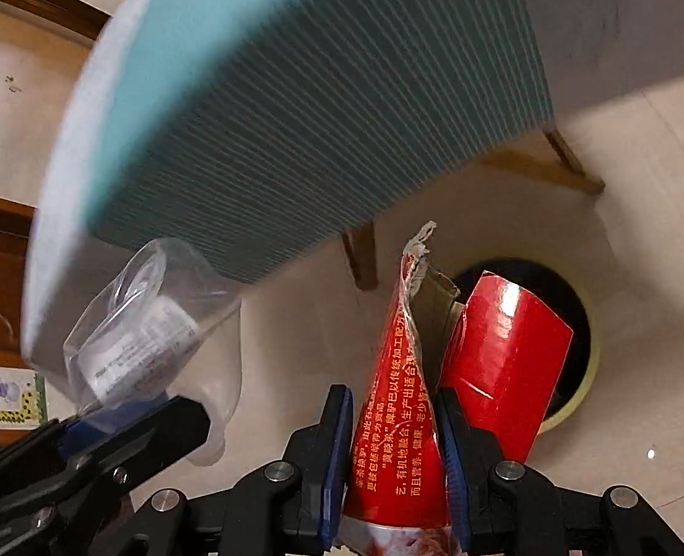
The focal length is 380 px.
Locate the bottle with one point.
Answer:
[152, 316]

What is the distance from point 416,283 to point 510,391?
0.04 meters

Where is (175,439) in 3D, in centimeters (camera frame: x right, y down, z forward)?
(-5.8, 5.3, 11.1)

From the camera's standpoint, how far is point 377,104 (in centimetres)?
14.6

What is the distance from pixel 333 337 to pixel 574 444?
22.71 inches

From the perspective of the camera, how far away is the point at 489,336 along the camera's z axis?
0.11 meters

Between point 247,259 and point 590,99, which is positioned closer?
point 590,99

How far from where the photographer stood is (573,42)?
11.9cm

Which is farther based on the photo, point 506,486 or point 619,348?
point 619,348

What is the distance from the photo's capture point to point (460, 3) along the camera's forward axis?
10.5 cm

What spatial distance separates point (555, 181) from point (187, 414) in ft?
1.98

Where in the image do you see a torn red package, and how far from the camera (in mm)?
[400,408], 92 mm

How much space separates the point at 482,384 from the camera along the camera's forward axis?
0.10 metres

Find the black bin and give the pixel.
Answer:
[579,328]

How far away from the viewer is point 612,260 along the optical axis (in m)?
0.57

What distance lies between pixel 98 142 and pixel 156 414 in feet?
0.61

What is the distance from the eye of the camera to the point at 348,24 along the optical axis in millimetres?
111

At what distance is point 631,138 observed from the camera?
56.5cm

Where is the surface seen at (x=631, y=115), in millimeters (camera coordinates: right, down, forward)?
(580, -356, 568)

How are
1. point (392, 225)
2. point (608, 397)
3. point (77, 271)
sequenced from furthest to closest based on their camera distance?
point (392, 225) → point (608, 397) → point (77, 271)
